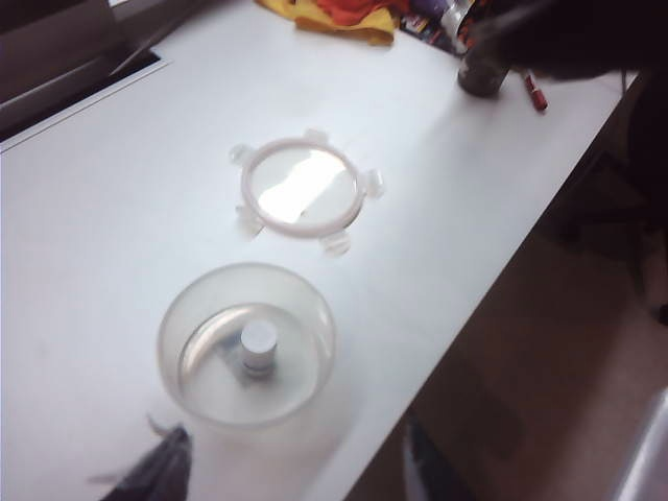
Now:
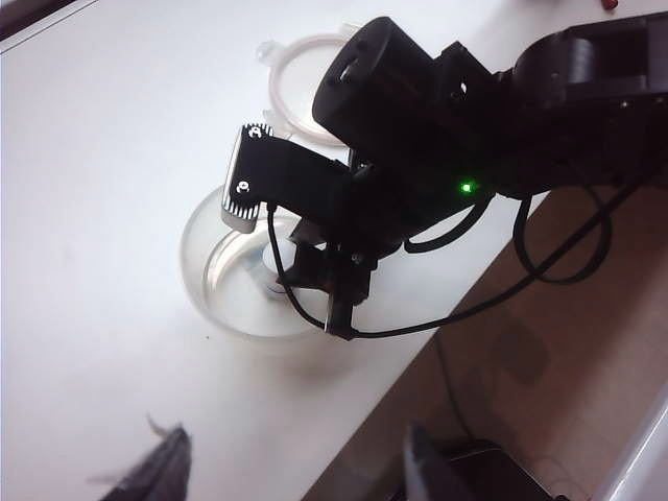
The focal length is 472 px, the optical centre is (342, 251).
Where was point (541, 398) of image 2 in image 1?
[520, 471]
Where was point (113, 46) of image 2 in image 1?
[95, 153]
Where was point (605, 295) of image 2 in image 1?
[571, 362]
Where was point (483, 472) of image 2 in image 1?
out of view
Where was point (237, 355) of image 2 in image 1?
[212, 445]
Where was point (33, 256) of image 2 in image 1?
[11, 354]
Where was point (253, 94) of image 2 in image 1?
[226, 192]
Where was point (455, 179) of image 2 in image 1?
moved
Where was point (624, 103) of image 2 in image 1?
moved
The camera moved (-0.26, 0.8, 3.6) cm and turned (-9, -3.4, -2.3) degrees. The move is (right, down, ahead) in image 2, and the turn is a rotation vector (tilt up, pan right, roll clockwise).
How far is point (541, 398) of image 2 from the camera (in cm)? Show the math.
In image 1: (520, 471)
Lens distortion: small
Without the rotation = (520, 471) rotated by (9, 3.4, 2.3) degrees = (534, 397)
Shift in x = 534 - 541 = -7 px, too small to triangulate
Depth ≈ 120.5 cm
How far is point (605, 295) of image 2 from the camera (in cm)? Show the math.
In image 1: (571, 362)
Lens distortion: small
Without the rotation = (571, 362) rotated by (9, 3.4, 2.3) degrees = (597, 298)
Shift in x = 597 - 605 = -8 px, too small to triangulate
Depth ≈ 133.8 cm
